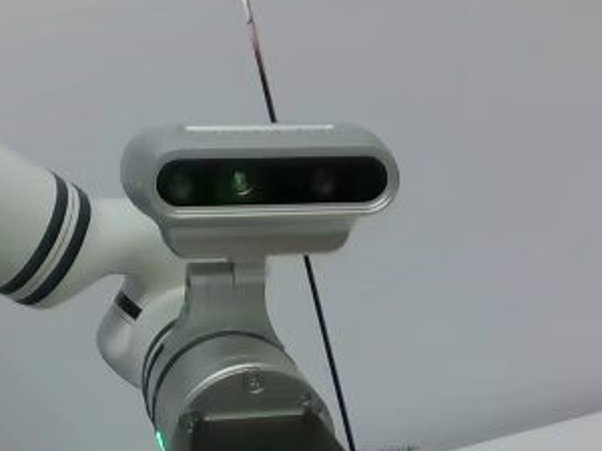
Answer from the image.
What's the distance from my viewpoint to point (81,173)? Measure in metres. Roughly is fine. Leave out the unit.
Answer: 0.85
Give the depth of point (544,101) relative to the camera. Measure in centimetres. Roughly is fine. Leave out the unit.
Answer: 88
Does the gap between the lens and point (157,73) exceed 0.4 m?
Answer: yes
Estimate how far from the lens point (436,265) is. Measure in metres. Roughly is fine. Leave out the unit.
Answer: 0.88
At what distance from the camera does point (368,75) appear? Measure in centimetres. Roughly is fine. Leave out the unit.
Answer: 86
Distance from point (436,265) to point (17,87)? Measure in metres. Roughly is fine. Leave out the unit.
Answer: 0.32
